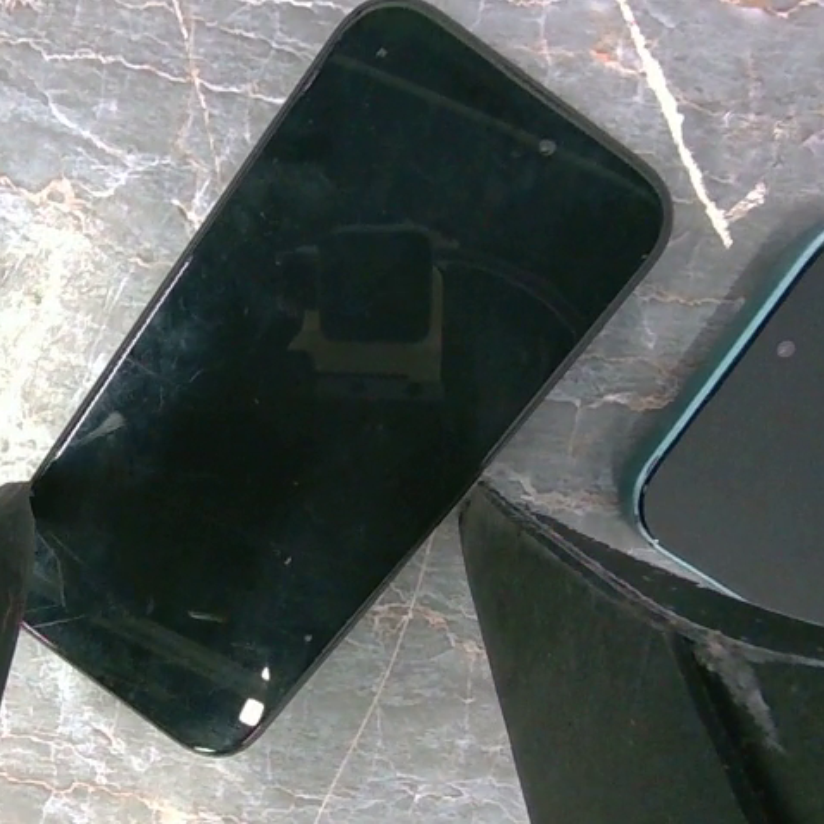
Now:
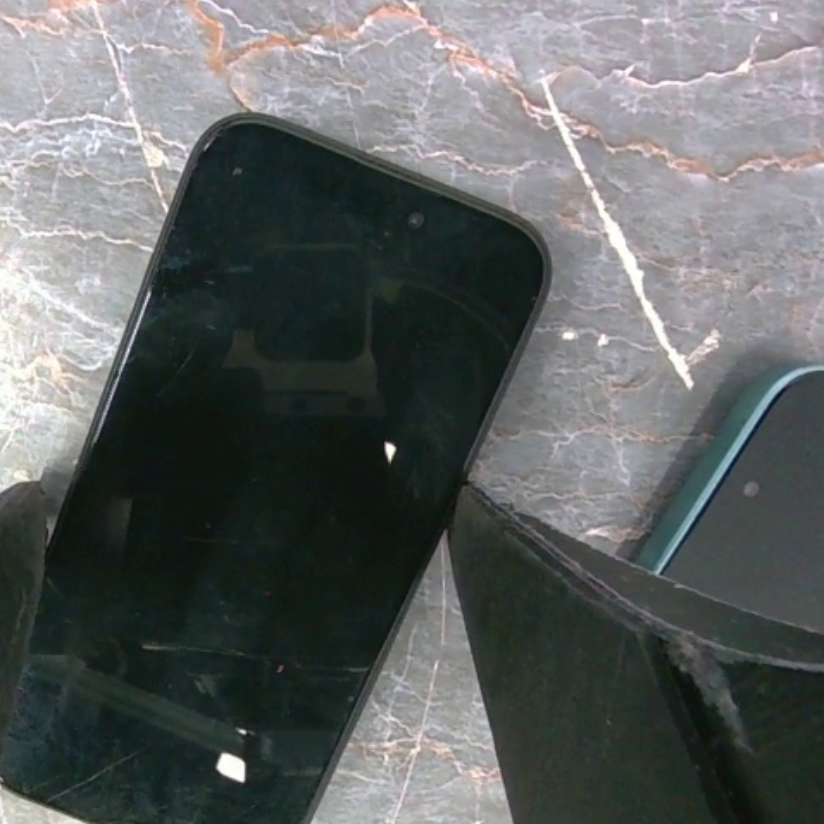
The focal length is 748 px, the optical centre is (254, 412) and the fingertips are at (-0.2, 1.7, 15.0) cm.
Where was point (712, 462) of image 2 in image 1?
[744, 321]
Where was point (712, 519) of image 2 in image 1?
[739, 381]
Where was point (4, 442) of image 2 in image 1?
[15, 265]
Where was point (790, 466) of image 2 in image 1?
out of view
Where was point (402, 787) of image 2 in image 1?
[391, 655]
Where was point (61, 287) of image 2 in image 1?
[78, 111]
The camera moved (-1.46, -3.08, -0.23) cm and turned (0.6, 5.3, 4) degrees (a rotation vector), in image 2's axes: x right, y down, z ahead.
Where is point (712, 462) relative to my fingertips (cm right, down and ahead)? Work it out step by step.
Match in image 1: (744, 321)
Lens distortion: small
Without the rotation = (744, 321) rotated by (-0.6, -5.3, -4) degrees = (643, 304)
Disparity in y = 304 − 462 = -158 px
Pixels from centre = 304 − 412 = -108 px
Depth = (focal length × move down − pixels from centre × move ahead) ÷ disparity = (748 × (-3.08) − (-108) × (-0.23)) ÷ (-158) = (-2303.84 − 24.84) ÷ (-158) = -2328.68 ÷ (-158) = 14.7 cm
Right of the camera = (x − centre x) × depth ÷ focal length = (712 − 254) × 14.7 ÷ 748 = 9.0 cm
Down from the camera = (y − centre y) × depth ÷ focal length = (462 − 412) × 14.7 ÷ 748 = 1.0 cm
From the fingertips = (right, down, depth) − fingertips = (9.0, 1.0, 14.7) − (-0.2, 1.7, 15.0) = (9.2, -0.7, -0.3) cm
Would the fingertips close on that exact spot? no
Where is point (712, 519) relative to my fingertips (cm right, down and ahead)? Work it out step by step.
Match in image 1: (739, 381)
Lens distortion: small
Without the rotation = (739, 381) rotated by (-0.6, -5.3, -4) degrees = (643, 361)
Disparity in y = 361 − 519 = -158 px
Pixels from centre = 361 − 412 = -51 px
Depth = (focal length × move down − pixels from centre × move ahead) ÷ disparity = (748 × (-3.08) − (-51) × (-0.23)) ÷ (-158) = (-2303.84 − 11.73) ÷ (-158) = -2315.57 ÷ (-158) = 14.7 cm
Right of the camera = (x − centre x) × depth ÷ focal length = (712 − 254) × 14.7 ÷ 748 = 9.0 cm
Down from the camera = (y − centre y) × depth ÷ focal length = (519 − 412) × 14.7 ÷ 748 = 2.1 cm
From the fingertips = (right, down, depth) − fingertips = (9.0, 2.1, 14.7) − (-0.2, 1.7, 15.0) = (9.2, 0.4, -0.3) cm
Would the fingertips close on that exact spot? no
